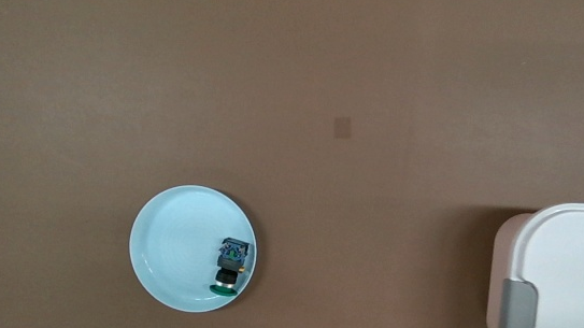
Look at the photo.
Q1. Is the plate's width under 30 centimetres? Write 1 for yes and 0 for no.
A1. 1

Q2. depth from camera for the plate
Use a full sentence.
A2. In camera coordinates, the plate has a depth of 61.5 centimetres.

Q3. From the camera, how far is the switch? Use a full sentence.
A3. The switch sits 58.4 centimetres from the camera.

